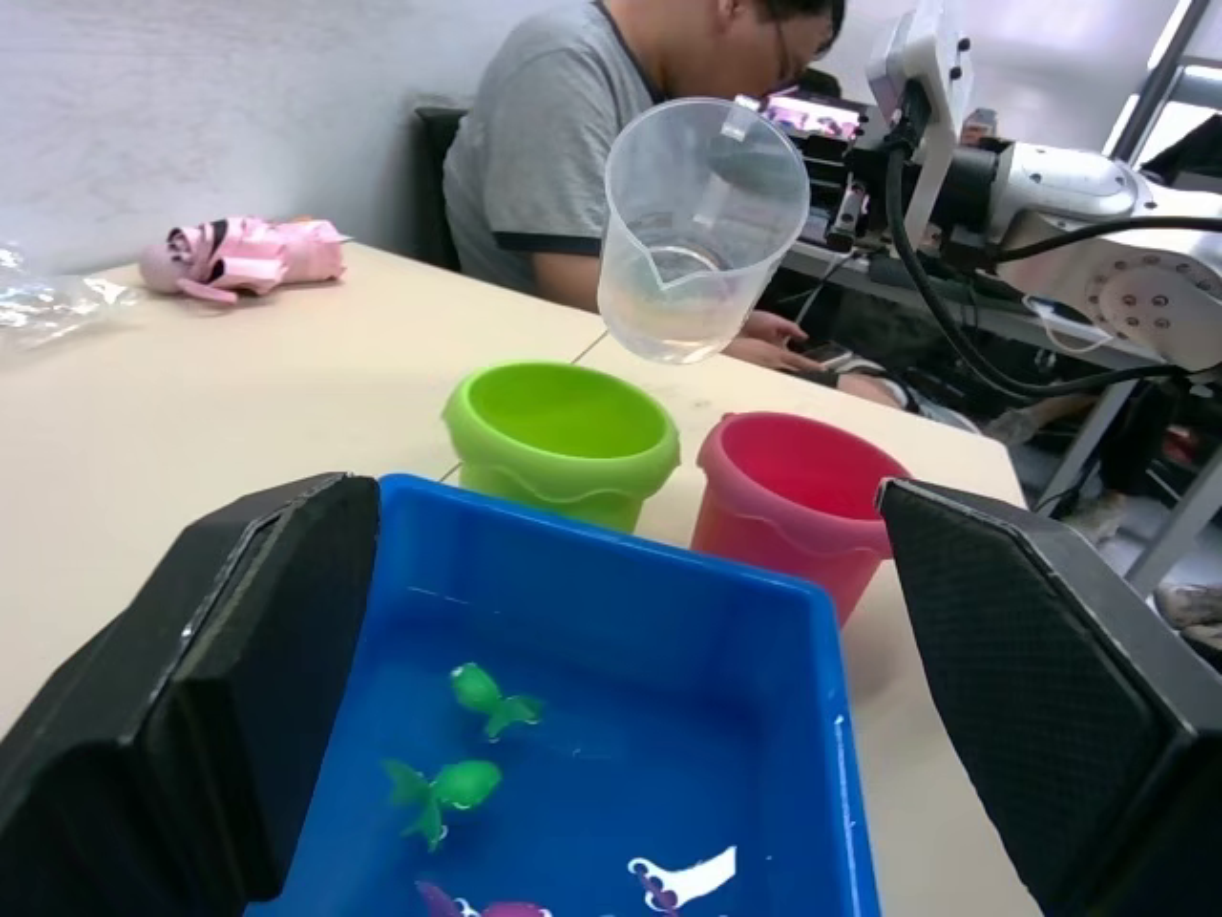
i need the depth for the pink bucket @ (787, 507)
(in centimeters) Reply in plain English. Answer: The estimated depth of the pink bucket @ (787, 507) from the camera is 33.3cm.
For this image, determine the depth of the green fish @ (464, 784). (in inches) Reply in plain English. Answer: The distance between the lens and the green fish @ (464, 784) is 9.7in.
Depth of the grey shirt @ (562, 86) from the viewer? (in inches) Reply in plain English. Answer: From where the picture was taken, the grey shirt @ (562, 86) is about 32.7in away.
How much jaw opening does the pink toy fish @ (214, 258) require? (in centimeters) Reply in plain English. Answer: In reality, the pink toy fish @ (214, 258) is 6.1cm wide.
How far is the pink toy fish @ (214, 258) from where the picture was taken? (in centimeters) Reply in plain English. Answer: From the viewpoint of this photo, the pink toy fish @ (214, 258) is 61.6cm away.
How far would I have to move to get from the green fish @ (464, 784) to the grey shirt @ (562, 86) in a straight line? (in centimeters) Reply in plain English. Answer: distance from the green fish @ (464, 784) to the grey shirt @ (562, 86) is roughly 78.3cm
